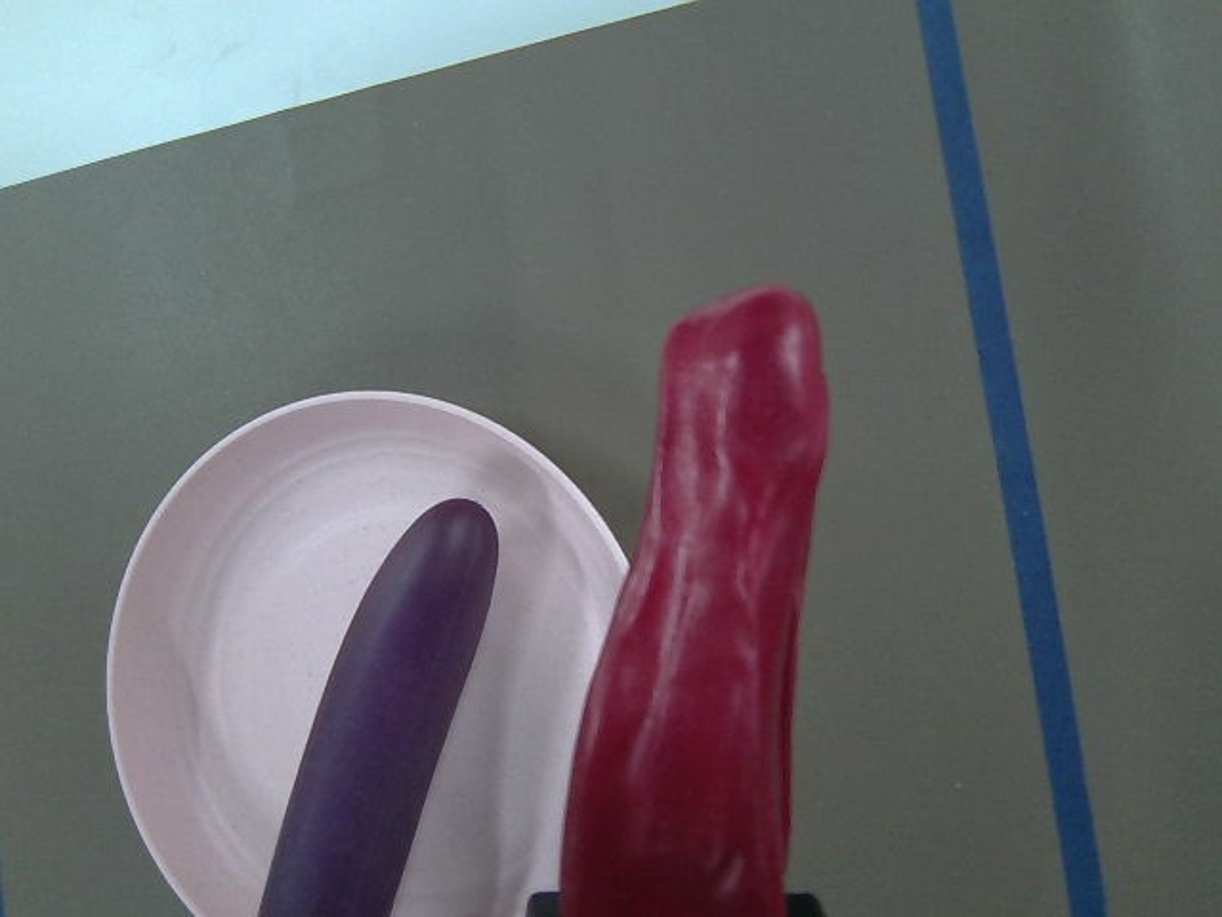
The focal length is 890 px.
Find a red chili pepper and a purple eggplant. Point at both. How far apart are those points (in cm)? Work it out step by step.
Red chili pepper: pixel (676, 830), depth ≈ 12.6 cm
Purple eggplant: pixel (409, 644), depth ≈ 27.3 cm
Gap in the image plane ≈ 7.2 cm
Depth gap = 27.3 - 12.6 = 14.7 cm
Total distance = √(gap in the image plane² + depth gap²) = √(7.2² + 14.7²) = 16.4 cm
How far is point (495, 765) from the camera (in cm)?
30.2
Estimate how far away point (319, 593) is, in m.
0.320
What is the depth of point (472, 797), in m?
0.304
